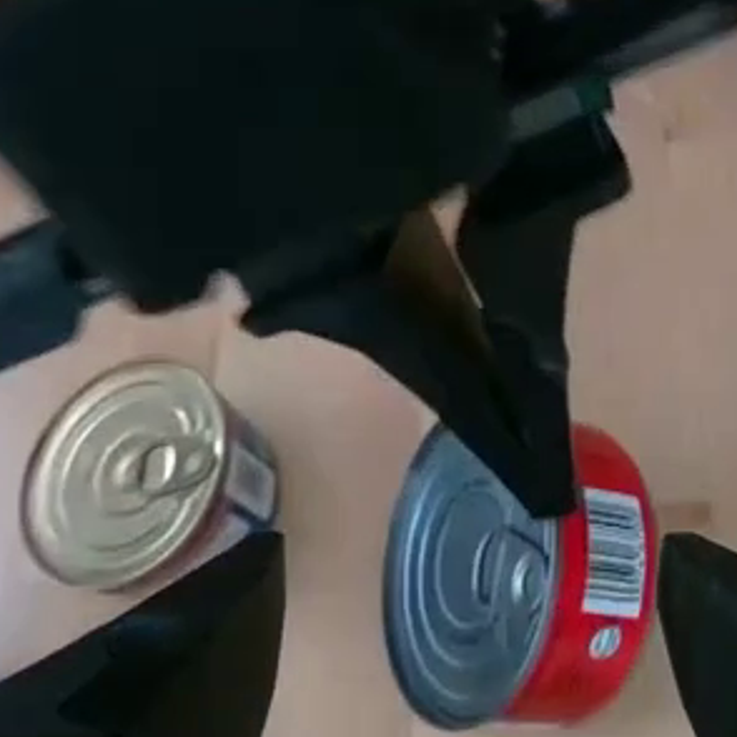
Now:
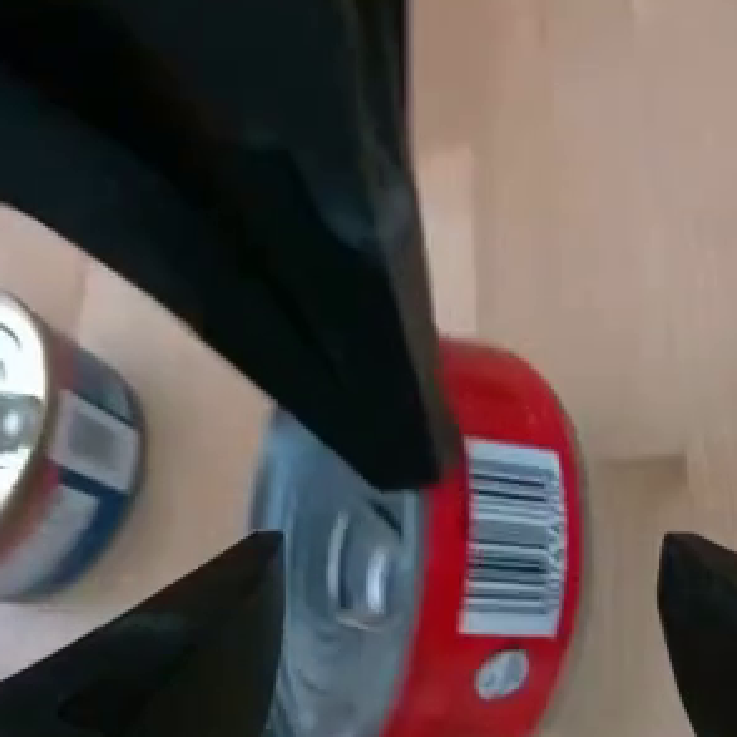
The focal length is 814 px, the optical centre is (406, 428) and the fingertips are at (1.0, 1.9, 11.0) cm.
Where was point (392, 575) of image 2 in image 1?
[529, 575]
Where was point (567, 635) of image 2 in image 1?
[645, 616]
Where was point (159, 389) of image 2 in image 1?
[285, 439]
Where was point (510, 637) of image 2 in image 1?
[610, 617]
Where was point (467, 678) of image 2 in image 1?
[584, 644]
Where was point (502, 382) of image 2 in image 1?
[600, 451]
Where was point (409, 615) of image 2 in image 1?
[547, 601]
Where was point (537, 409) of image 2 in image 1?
[623, 469]
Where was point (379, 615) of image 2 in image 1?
[519, 602]
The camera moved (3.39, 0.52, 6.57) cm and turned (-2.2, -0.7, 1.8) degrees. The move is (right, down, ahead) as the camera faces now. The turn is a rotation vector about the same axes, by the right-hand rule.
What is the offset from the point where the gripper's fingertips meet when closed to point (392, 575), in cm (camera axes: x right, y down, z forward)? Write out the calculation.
Same point in image 1: (529, 575)
Lens distortion: small
With the camera's turn undone = (529, 575) rotated by (2.2, 0.7, -1.8) degrees = (542, 539)
Disparity in x = 542 − 392 = 150 px
Pixels from centre = 542 − 406 = 136 px
Depth = (focal length × move right − pixels from centre × move ahead) / disparity = (814 × 3.39 − 136 × 6.57) / 150 = (2759.46 − 893.52) / 150 = 1865.94 / 150 = 12.4 cm
Right of the camera = (x − centre x) × depth / focal length = (392 − 406) × 12.4 / 814 = -0.2 cm
Down from the camera = (y − centre y) × depth / focal length = (575 − 428) × 12.4 / 814 = 2.2 cm
From the fingertips = (right, down, depth) − fingertips = (-0.2, 2.2, 12.4) − (1.0, 1.9, 11.0) = (-1.2, 0.3, 1.4) cm
Would closing now pinch that exact spot? maybe
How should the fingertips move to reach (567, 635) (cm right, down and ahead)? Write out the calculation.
Same point in image 1: (645, 616)
Lens distortion: small
With the camera's turn undone = (645, 616) rotated by (2.2, 0.7, -1.8) degrees = (659, 576)
Disparity in x = 659 − 567 = 92 px
Pixels from centre = 659 − 406 = 253 px
Depth = (focal length × move right − pixels from centre × move ahead) / disparity = (814 × 3.39 − 253 × 6.57) / 92 = (2759.46 − 1662.21) / 92 = 1097.25 / 92 = 11.9 cm
Right of the camera = (x − centre x) × depth / focal length = (567 − 406) × 11.9 / 814 = 2.4 cm
Down from the camera = (y − centre y) × depth / focal length = (635 − 428) × 11.9 / 814 = 3.0 cm
From the fingertips = (right, down, depth) − fingertips = (2.4, 3.0, 11.9) − (1.0, 1.9, 11.0) = (1.4, 1.1, 0.9) cm
Would closing now pinch that exact spot? maybe
